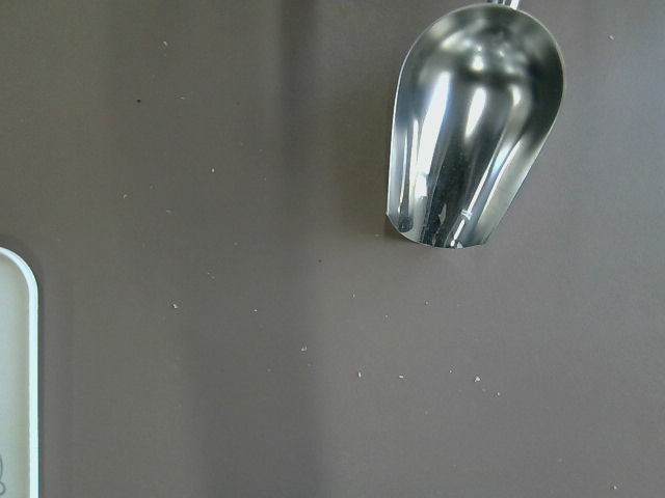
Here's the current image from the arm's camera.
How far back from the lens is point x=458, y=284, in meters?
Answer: 0.328 meters
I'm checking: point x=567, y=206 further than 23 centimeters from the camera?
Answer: yes
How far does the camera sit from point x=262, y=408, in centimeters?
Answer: 33.9 centimeters
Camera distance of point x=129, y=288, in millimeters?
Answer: 339 millimeters
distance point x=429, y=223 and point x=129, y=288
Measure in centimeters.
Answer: 21.3 centimeters
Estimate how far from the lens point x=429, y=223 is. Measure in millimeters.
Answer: 312 millimeters
